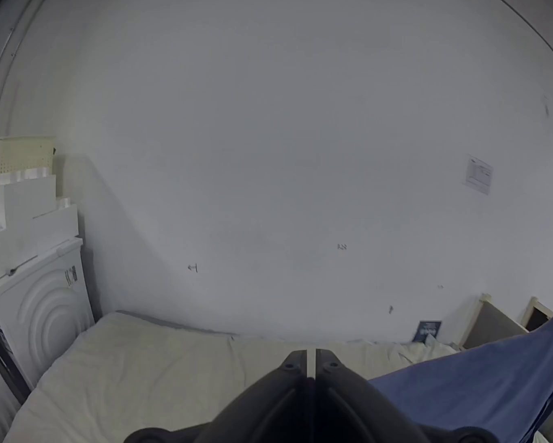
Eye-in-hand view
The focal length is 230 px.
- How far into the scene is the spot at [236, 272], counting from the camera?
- about 989 millimetres
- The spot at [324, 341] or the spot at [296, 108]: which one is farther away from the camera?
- the spot at [324, 341]
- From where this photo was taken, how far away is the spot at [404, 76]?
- about 815 millimetres
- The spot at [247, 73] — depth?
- about 849 millimetres
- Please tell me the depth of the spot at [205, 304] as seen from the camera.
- about 1018 millimetres
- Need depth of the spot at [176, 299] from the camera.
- about 1021 millimetres
